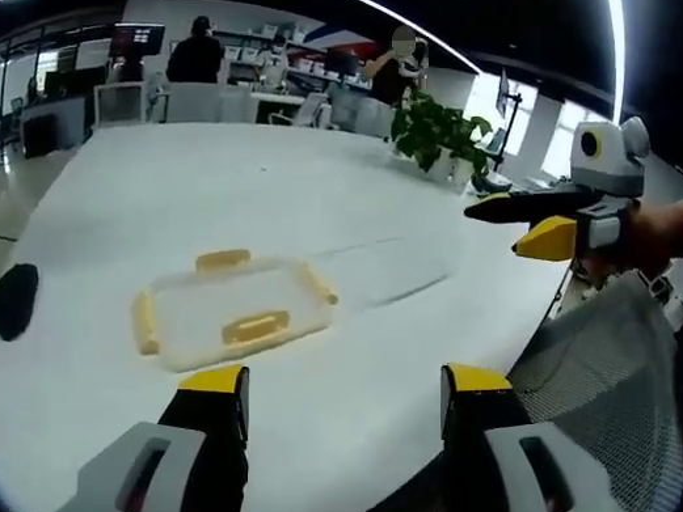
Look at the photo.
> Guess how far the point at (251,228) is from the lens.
0.379 m
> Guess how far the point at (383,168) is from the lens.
0.860 m
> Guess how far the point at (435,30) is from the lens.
3.731 m
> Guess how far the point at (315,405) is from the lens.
0.193 m
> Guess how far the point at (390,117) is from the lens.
1.504 m
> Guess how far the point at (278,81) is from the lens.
3.613 m
